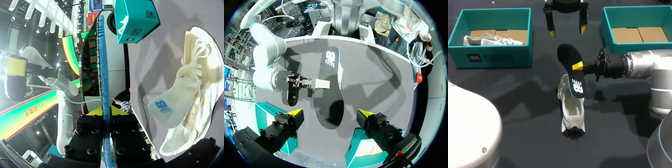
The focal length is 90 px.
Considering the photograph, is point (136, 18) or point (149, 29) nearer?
point (136, 18)

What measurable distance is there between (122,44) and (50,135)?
695.9 centimetres

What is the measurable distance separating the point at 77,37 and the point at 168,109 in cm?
745.1

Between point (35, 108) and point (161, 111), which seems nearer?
point (161, 111)

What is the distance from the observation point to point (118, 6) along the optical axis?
0.460m

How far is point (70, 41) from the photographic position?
5637 millimetres

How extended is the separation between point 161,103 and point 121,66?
100.47 inches

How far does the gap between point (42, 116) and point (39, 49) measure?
4213 mm

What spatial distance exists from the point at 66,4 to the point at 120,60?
8.169m

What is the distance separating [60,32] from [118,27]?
23.520 ft

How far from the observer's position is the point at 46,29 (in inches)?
154.14

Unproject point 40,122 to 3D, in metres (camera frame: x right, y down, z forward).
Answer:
(-4.335, 2.566, 3.777)

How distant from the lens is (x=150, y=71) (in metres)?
0.449

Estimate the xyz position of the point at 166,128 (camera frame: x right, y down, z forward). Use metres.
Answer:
(0.236, 0.201, 0.294)

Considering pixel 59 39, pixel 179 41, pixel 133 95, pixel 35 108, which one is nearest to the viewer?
pixel 179 41

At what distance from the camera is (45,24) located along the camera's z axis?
368.6 centimetres

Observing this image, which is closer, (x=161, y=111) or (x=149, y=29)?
(x=161, y=111)

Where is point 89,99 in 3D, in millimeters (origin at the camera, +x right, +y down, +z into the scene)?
(-729, 503, 2782)

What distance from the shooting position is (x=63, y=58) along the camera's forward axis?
592.6 centimetres

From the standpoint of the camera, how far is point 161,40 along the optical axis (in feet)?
0.954

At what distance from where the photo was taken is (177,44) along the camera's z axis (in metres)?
0.208

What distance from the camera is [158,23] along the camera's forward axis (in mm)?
267

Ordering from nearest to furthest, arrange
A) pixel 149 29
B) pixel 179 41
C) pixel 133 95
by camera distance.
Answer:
pixel 179 41, pixel 149 29, pixel 133 95
